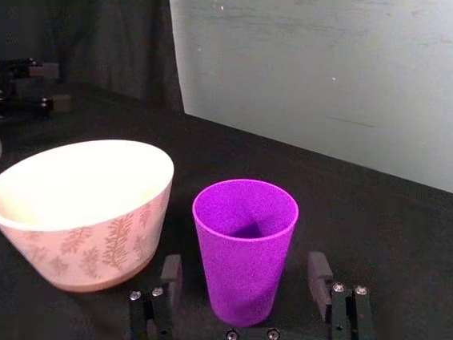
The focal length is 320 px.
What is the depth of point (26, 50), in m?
0.752
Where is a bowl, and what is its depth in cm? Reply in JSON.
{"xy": [80, 207], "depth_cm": 29.6}
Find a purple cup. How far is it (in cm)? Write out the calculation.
Position in the image: (245, 217)
Edges: (239, 179), (265, 317)
Apparent span = √((265 − 239)² + (317 − 179)²) = 140 px
True span ≈ 9.6 cm
Depth = focal length × true span ÷ apparent span = 320 × 9.6 ÷ 140 = 21.9 cm
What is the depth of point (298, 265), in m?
0.270
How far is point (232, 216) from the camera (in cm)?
23.1
